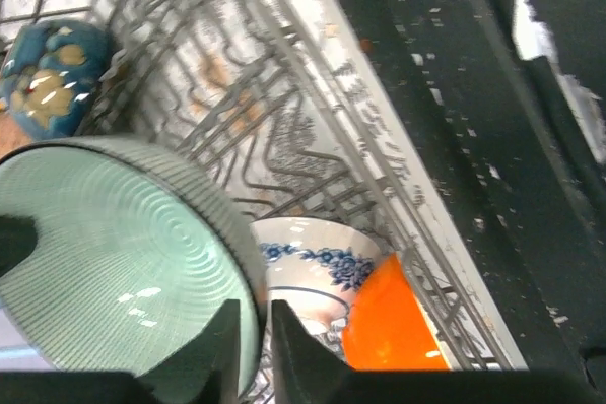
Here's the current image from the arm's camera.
Q1. Determine if the bowl at x=117, y=275 is positioned left of the end effector. (Y/N)
A1. Y

Q2. how far ahead of the gripper tips is the bowl at x=117, y=275 along its axis
In cm, please. A rough figure will do.
A2. about 3 cm

